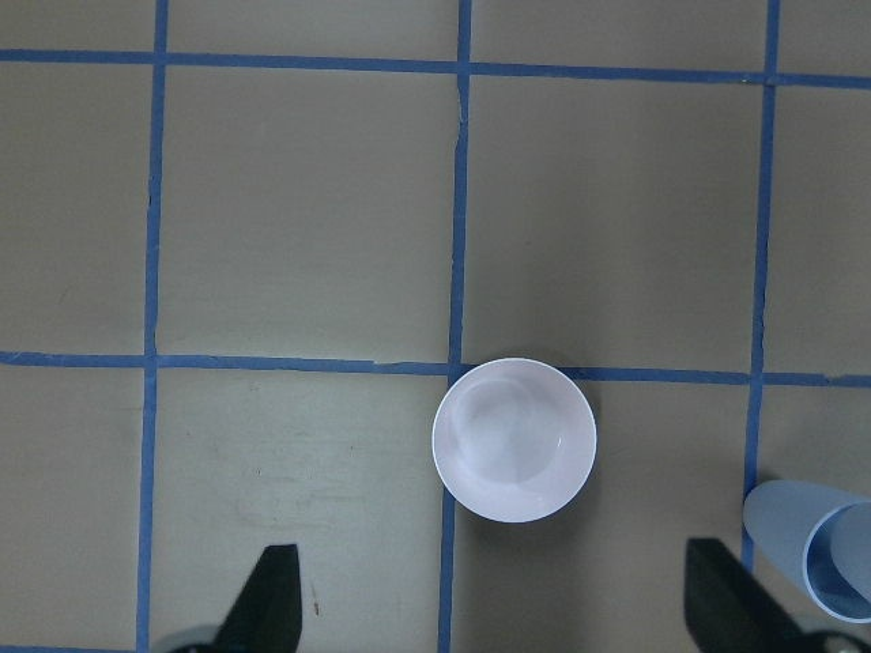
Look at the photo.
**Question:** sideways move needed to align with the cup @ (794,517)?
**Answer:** right 8.9 inches

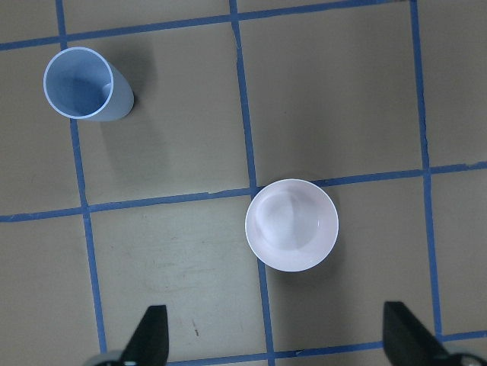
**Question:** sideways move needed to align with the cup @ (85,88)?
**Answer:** left 8.8 inches

